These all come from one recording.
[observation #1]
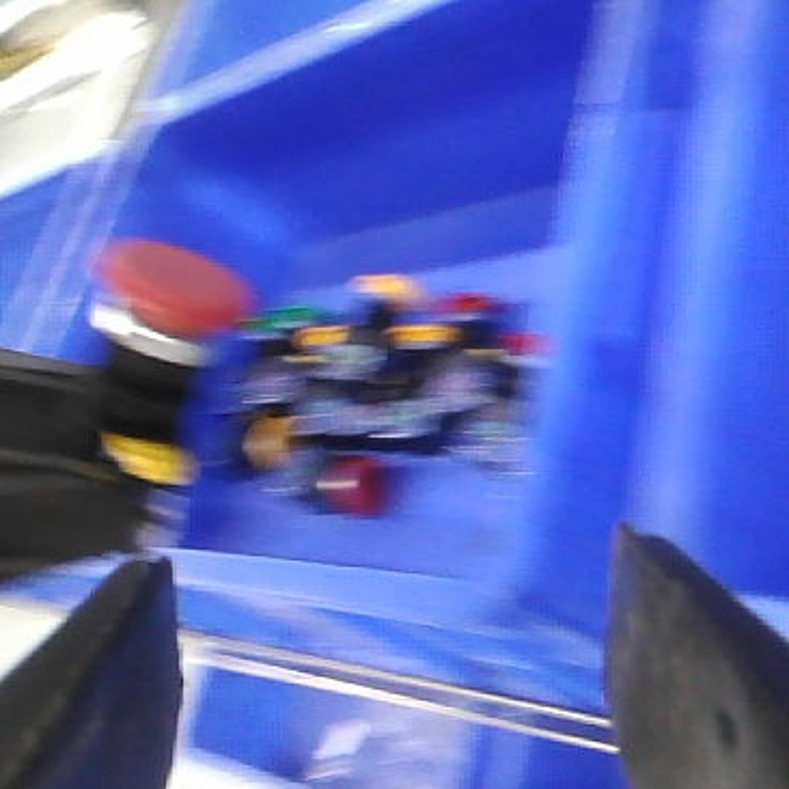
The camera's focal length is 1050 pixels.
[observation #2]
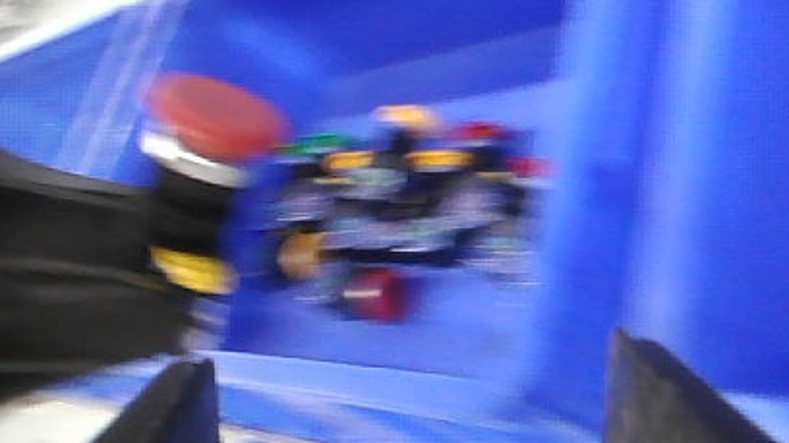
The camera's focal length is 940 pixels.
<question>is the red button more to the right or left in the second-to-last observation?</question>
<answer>left</answer>
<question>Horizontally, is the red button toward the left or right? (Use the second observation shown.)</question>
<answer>left</answer>
